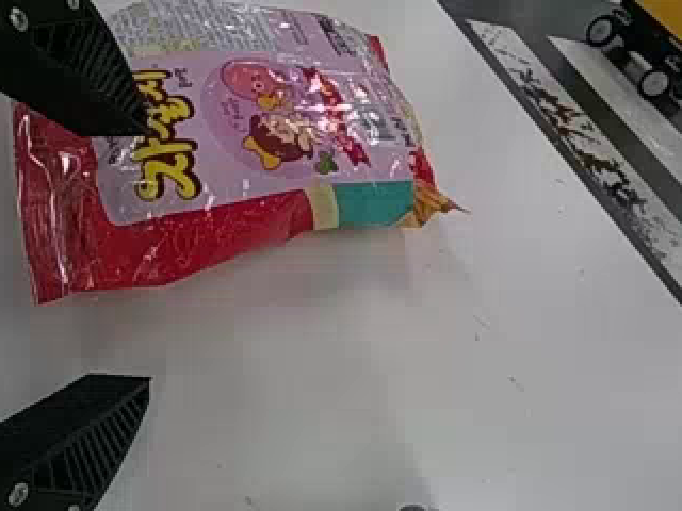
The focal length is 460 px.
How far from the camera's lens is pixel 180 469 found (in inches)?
7.02

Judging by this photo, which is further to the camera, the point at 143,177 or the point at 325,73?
the point at 325,73

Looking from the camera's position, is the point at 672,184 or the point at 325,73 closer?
the point at 325,73

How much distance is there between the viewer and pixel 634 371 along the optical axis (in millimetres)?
318

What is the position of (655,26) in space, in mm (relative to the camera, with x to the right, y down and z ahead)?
(1987, -1455, 3007)

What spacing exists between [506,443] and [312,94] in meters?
0.21

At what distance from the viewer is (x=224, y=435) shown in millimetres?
192

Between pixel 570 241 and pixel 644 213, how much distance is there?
7.000 ft

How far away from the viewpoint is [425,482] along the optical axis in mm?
216

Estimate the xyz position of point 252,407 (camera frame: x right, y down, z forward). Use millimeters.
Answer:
(-39, 67, 203)

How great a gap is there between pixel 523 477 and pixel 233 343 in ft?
0.53

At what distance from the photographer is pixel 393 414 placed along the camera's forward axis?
229 millimetres

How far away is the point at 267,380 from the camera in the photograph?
0.699 ft

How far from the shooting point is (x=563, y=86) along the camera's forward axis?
8.663 ft

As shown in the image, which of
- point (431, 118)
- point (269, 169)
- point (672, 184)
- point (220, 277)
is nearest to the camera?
point (269, 169)

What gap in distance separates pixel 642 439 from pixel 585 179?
2072 millimetres

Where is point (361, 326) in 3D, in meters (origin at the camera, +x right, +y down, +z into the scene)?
(0.010, 0.038, 0.250)

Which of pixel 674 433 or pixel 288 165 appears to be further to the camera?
pixel 674 433

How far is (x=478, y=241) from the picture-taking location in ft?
1.08

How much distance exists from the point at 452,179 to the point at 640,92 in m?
3.44

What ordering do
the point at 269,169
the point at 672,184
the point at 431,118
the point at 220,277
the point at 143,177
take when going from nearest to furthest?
the point at 143,177, the point at 269,169, the point at 220,277, the point at 431,118, the point at 672,184

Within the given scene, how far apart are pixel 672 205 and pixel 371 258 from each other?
2587 mm

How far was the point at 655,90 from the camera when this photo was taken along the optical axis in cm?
298.8
